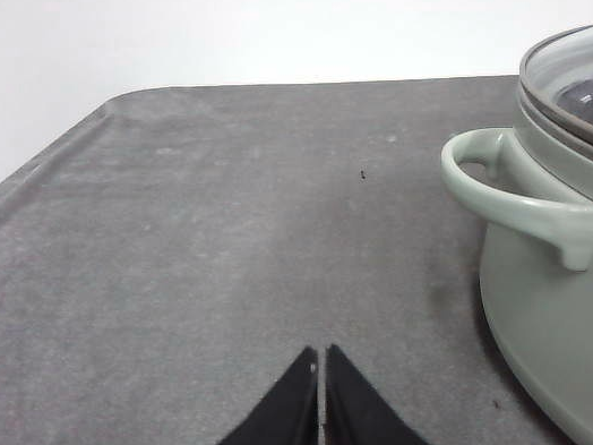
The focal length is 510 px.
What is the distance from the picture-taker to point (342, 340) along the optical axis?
0.971ft

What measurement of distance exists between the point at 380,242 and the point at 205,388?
16.8 centimetres

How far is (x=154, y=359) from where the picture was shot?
298mm

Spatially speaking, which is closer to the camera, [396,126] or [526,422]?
[526,422]

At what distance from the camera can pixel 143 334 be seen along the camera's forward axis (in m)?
0.317

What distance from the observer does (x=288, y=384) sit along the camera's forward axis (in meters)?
0.104

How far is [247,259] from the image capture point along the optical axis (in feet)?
1.229

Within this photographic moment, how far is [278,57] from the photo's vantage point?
71.9 cm

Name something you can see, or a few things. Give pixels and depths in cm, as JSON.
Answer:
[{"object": "steamer", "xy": [585, 305], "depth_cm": 17.6}]

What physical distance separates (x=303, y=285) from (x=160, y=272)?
4.15 inches

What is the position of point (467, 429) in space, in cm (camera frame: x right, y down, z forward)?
(8.1, 9.8, 23.7)

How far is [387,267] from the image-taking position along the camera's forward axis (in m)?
0.351

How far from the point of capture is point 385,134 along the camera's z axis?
557 millimetres

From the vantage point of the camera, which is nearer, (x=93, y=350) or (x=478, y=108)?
(x=93, y=350)

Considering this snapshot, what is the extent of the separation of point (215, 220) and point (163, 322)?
12.3cm

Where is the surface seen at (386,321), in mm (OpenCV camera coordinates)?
(54, 60, 306)

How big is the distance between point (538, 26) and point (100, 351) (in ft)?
2.123

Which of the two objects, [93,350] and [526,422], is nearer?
[526,422]
